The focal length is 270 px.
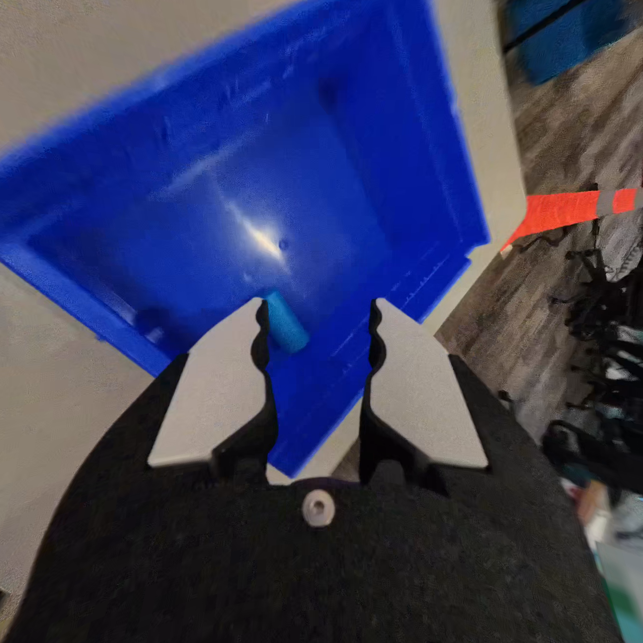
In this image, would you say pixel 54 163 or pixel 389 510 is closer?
pixel 389 510

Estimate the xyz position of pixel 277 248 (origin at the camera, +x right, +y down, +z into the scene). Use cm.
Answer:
(-4.2, -7.1, 26.2)

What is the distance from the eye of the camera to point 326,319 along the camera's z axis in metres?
0.301

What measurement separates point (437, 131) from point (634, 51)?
142.91 inches

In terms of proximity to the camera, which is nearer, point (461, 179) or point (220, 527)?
point (220, 527)

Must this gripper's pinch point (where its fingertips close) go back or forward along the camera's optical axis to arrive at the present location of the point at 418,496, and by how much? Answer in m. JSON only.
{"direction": "back", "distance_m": 0.093}

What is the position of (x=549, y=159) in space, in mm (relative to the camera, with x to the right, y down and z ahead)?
(1509, -1074, 1789)

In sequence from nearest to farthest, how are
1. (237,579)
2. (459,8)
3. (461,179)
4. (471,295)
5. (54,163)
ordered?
(237,579) < (54,163) < (461,179) < (459,8) < (471,295)

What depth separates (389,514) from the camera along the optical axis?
0.049m

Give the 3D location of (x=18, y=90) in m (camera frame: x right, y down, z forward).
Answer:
(-0.182, -0.139, 0.162)

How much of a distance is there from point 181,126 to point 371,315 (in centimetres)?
15.8

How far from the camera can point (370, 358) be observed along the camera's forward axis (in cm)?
10.5

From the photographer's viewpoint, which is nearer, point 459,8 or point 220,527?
point 220,527

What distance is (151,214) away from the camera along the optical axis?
0.206 meters

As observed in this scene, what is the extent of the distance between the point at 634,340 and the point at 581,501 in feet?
11.347

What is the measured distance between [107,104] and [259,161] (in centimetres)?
14.2

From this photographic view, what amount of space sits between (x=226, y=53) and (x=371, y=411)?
0.569 ft

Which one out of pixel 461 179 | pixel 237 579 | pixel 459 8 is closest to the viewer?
pixel 237 579

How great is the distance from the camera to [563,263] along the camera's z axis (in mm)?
2167

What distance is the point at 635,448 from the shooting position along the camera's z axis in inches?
112.60

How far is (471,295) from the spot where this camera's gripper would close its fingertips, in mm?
1720

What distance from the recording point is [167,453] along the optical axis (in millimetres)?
62

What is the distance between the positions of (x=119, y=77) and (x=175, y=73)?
111 millimetres

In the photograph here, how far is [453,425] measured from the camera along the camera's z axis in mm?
68

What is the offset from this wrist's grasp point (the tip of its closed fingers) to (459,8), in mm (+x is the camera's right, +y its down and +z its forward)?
(165, -361, 176)

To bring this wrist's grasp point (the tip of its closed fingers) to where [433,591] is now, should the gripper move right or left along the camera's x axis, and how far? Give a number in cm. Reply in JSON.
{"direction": "right", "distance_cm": 1.7}

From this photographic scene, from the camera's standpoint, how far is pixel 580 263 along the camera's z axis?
233.1 centimetres
